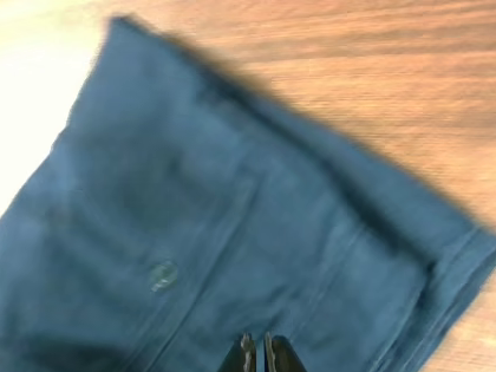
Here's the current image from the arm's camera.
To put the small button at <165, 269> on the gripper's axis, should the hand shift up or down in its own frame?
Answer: You'd move down.
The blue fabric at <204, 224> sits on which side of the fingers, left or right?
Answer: Looks like left.
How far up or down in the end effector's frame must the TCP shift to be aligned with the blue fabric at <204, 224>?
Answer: It's 2.5 cm down in the gripper's frame.
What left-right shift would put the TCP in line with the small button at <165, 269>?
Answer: It comes to 5.9 cm left.
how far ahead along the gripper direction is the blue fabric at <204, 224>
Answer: Close to 12.0 cm.
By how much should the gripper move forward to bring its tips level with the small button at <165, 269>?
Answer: Roughly 11.3 cm.
